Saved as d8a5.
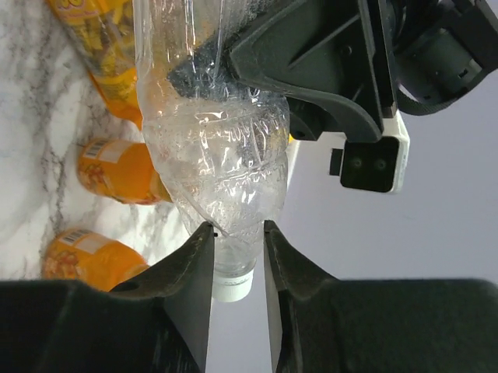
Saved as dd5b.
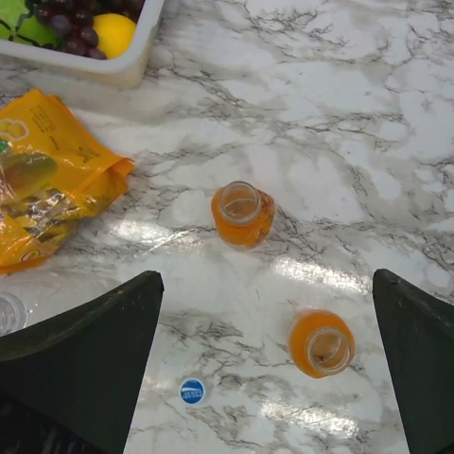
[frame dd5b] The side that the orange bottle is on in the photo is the right.
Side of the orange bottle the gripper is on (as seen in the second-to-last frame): right
